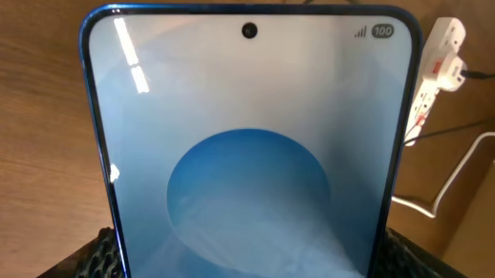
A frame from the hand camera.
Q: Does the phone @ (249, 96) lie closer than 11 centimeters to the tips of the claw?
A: Yes.
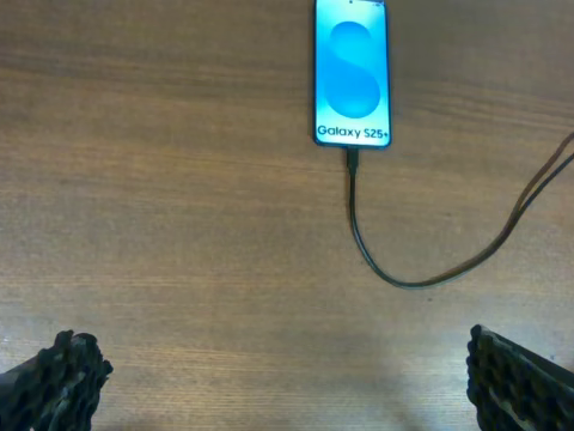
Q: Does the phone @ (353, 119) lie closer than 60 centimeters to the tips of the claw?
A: Yes.
